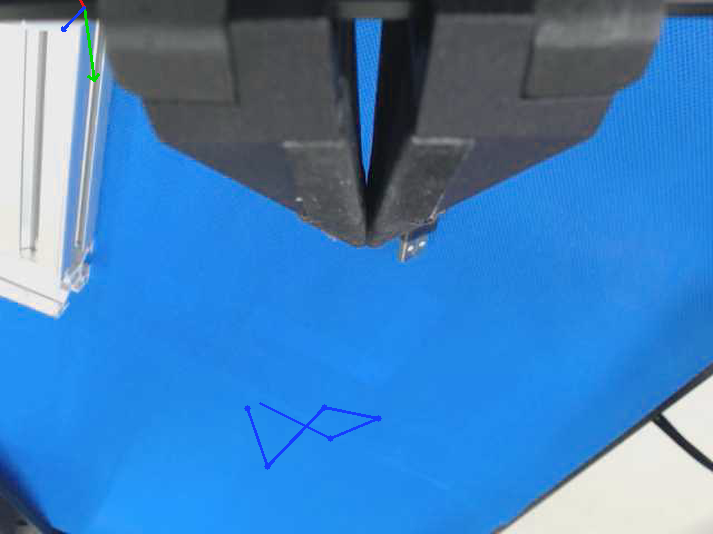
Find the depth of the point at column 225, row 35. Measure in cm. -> 6.5 centimetres
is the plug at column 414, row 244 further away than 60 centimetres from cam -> no
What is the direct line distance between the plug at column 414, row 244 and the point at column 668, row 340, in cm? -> 11.6 centimetres
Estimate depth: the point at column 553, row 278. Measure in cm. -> 28.9 centimetres
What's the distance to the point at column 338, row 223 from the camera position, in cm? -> 12.5 centimetres
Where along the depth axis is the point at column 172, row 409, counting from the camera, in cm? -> 39.8 centimetres
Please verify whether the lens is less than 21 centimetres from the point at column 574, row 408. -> no
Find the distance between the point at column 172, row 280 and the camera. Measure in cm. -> 32.7 centimetres
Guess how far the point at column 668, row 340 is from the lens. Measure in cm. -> 30.1 centimetres
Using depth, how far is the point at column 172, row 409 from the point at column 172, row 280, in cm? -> 10.4 centimetres
